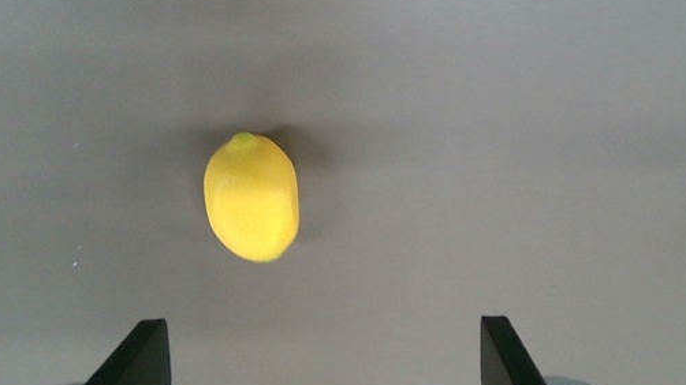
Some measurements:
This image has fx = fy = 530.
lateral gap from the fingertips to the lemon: 0.055m to the left
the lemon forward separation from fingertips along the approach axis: 0.169m
